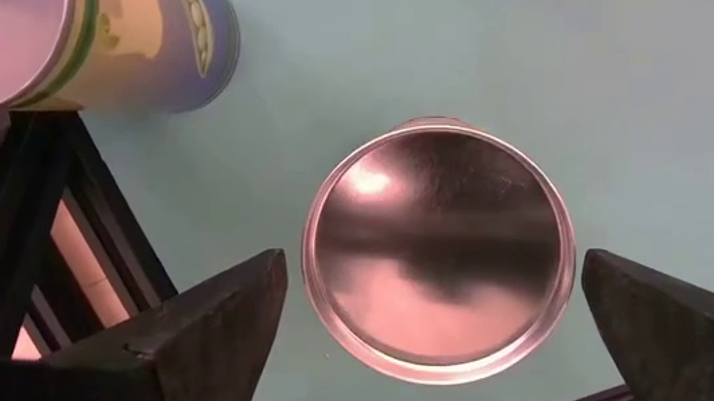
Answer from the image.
The upright can at pixel (432, 258) is located 4 mm from the end effector's fingertips.
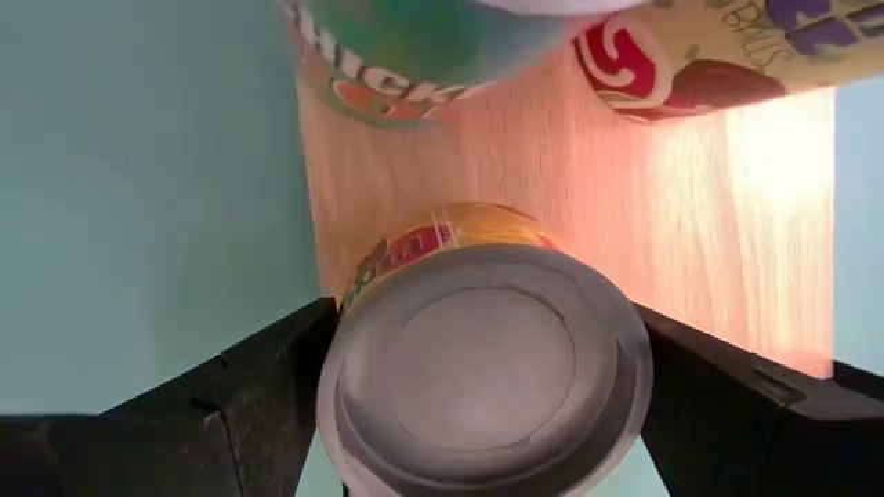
The yellow-labelled can at pixel (482, 373) is located 16 mm from the end effector's fingertips.
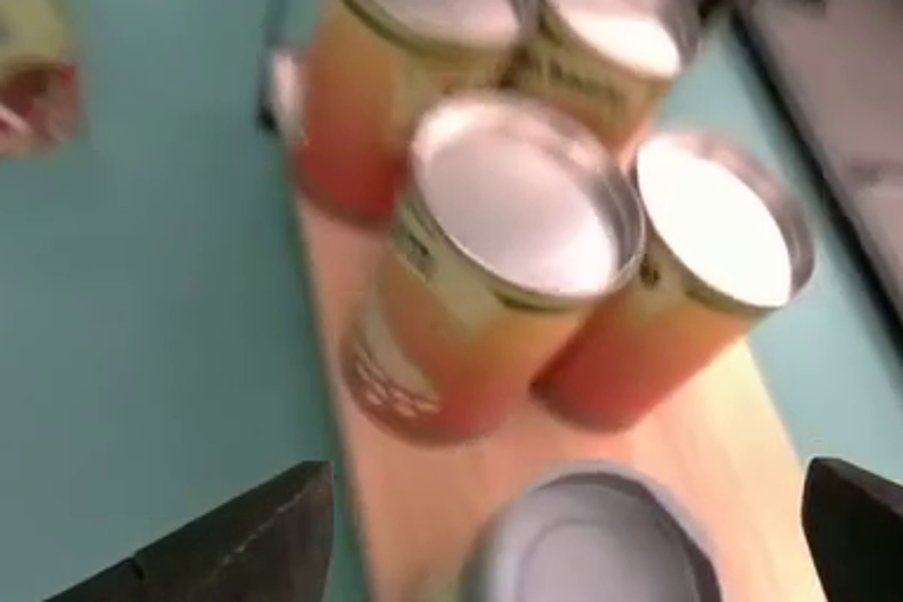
The cans at pixel (586, 600) is located 77 mm from the end effector's fingertips.
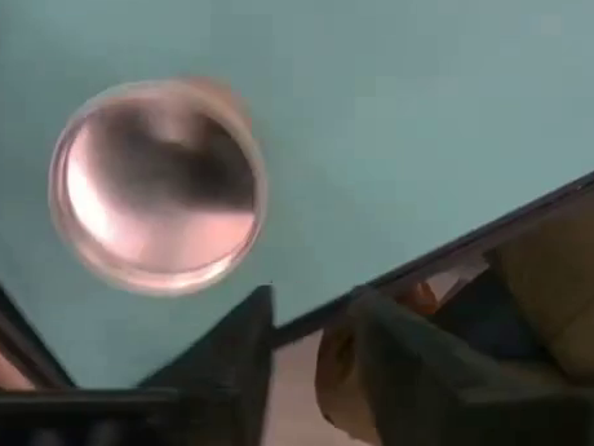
The can is located 62 mm from the end effector's fingertips.
